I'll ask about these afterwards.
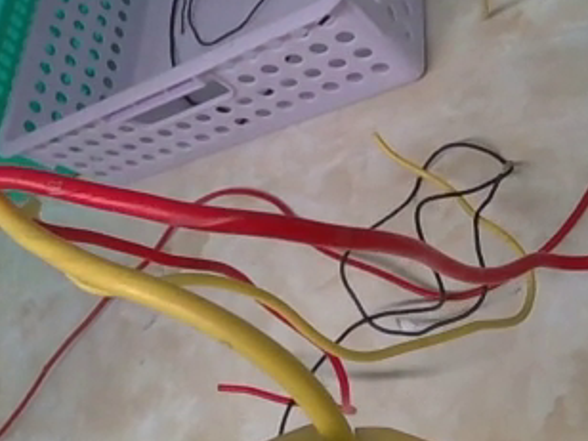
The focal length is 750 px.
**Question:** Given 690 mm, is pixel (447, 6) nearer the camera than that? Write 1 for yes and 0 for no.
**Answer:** 1

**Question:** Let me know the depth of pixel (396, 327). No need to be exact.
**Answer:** 329 mm.

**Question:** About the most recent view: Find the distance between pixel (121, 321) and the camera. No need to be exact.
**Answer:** 450 mm.

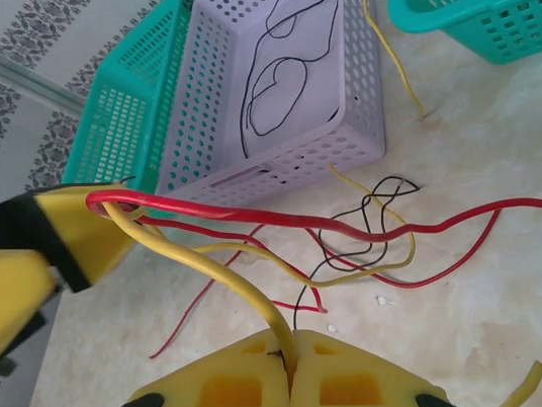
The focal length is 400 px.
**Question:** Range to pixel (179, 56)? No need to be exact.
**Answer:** 532 mm.

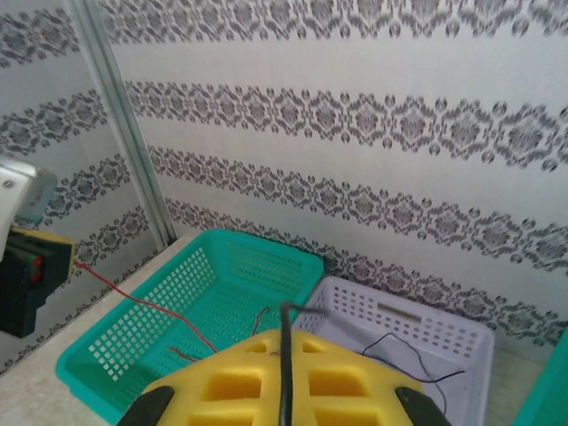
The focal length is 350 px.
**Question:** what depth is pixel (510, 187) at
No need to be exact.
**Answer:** 407 mm.

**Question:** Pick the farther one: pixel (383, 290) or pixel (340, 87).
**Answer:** Pixel (383, 290).

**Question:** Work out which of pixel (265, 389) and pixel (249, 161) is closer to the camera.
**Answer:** Pixel (265, 389).

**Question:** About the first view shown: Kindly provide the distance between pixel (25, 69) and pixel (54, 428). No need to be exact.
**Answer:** 217 mm.

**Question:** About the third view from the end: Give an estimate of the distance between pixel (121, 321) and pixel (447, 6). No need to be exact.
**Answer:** 257 mm.

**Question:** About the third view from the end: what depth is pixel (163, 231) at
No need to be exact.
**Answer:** 458 mm.

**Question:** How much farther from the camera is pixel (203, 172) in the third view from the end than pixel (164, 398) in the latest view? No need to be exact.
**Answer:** 394 mm.

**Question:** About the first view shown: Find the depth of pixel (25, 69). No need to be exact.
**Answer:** 473 mm.

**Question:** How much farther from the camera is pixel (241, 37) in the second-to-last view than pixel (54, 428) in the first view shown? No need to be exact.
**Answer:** 156 mm.

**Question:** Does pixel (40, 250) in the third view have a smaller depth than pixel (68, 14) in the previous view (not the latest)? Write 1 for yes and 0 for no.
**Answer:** 1

